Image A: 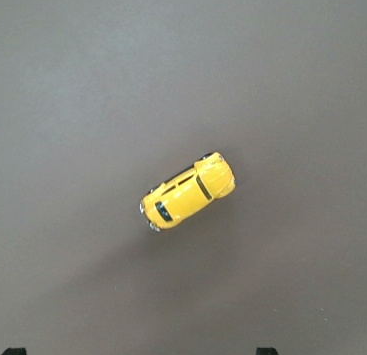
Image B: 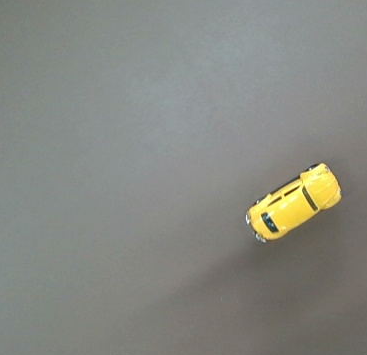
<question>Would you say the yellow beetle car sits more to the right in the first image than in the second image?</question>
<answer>no</answer>
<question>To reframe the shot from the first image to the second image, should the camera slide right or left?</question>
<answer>left</answer>
